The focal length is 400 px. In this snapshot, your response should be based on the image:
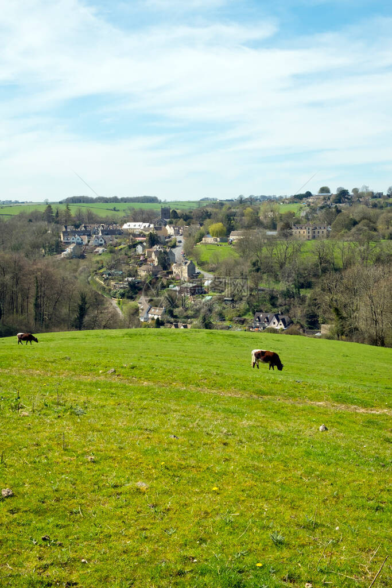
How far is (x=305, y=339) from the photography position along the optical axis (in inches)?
1497

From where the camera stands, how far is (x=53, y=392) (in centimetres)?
1375

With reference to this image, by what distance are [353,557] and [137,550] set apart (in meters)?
3.51

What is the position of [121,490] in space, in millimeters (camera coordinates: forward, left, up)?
(7895, 1472, -3866)

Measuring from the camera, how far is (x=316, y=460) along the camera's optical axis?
392 inches

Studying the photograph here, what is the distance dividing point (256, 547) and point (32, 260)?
80.2m

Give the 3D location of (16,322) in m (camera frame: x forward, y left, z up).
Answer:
(57.75, 25.92, -4.18)

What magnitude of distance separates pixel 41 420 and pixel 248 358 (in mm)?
16403

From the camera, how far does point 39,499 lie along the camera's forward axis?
24.4ft

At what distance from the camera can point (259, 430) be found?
1164 centimetres

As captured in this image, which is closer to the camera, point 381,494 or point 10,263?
point 381,494

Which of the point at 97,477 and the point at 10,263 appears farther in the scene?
the point at 10,263

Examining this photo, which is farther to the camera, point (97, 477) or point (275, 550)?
point (97, 477)

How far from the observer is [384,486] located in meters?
8.94

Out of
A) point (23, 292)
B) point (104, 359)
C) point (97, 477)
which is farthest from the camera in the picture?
point (23, 292)

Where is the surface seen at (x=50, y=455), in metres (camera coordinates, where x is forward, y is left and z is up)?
(8.98, 3.27, -3.62)

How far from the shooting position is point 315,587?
5.89 metres

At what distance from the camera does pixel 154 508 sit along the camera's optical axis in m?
7.39

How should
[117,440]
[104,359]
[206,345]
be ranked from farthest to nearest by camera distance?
[206,345] → [104,359] → [117,440]

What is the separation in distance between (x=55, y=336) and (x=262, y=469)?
26459 millimetres

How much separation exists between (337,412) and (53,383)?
35.0 ft

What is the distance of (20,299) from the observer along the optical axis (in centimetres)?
6569

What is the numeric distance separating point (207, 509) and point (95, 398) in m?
7.02
